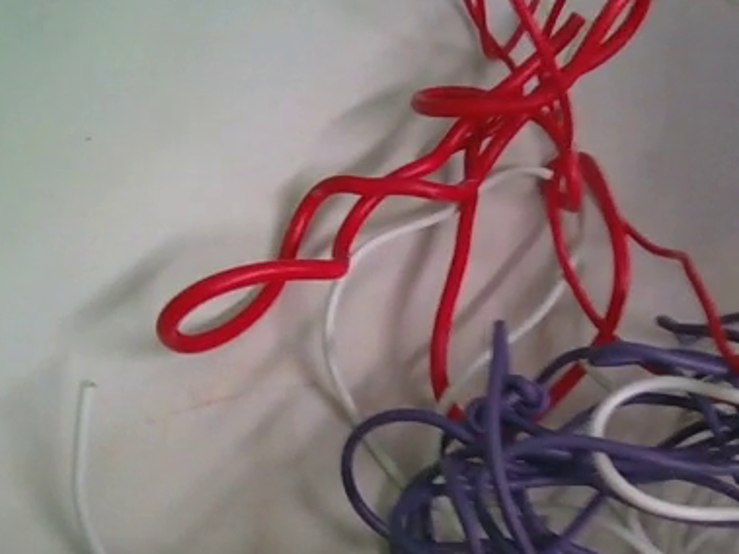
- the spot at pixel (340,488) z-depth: 12 cm
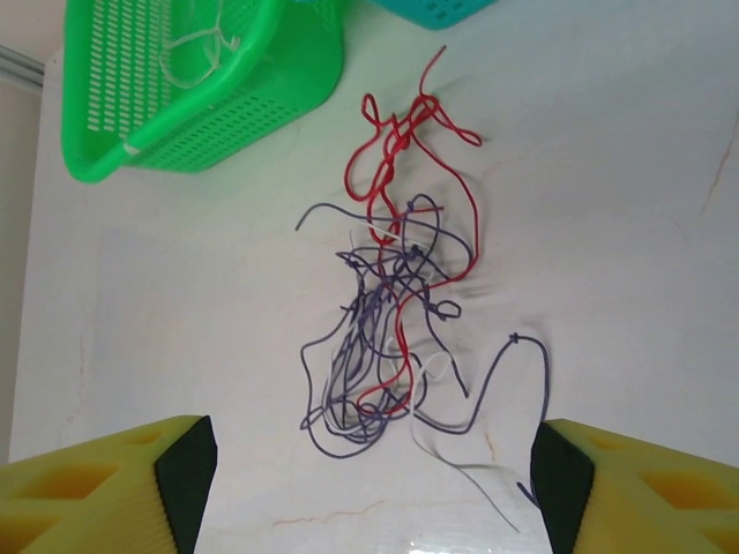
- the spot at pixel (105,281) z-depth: 50 cm
